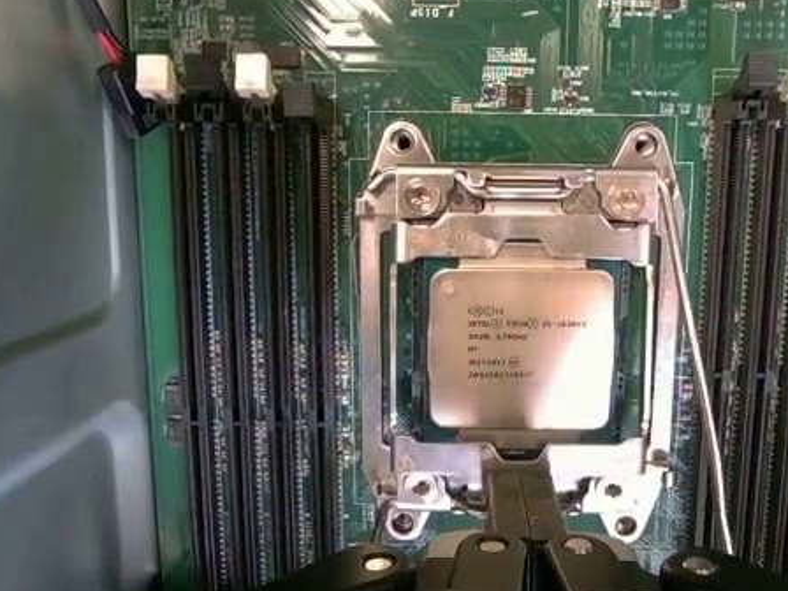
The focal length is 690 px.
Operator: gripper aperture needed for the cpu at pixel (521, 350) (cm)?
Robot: 4.3
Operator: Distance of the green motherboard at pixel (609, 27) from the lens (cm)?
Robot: 15.6
